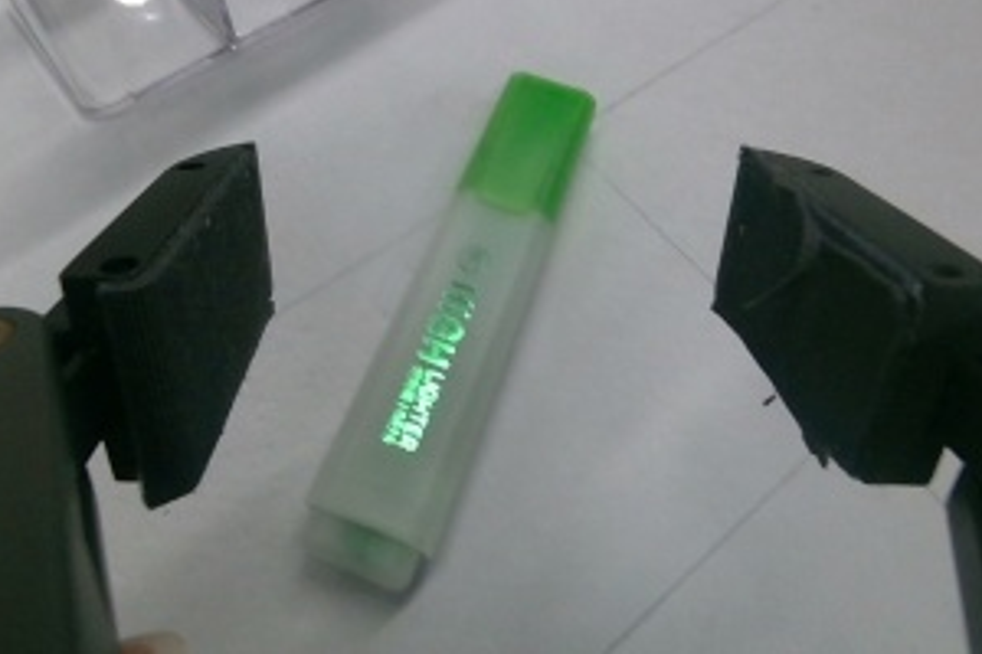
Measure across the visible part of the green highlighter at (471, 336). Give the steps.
Physical span: about 2.5 cm
Edge pixels: (400, 308), (512, 353)
Span in pixels = sqrt((512 - 400)^2 + (353 - 308)^2) = 121 px
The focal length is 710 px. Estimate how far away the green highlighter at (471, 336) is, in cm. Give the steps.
Depth = focal length * physical span / span in pixels = 710 * 2.5 / 121 = 14.7 cm
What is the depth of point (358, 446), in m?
0.13
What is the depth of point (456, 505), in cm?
14.0
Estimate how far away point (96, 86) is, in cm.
18.8
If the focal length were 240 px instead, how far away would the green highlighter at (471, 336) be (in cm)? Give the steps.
Depth = focal length * physical span / span in pixels = 240 * 2.5 / 121 = 5.0 cm
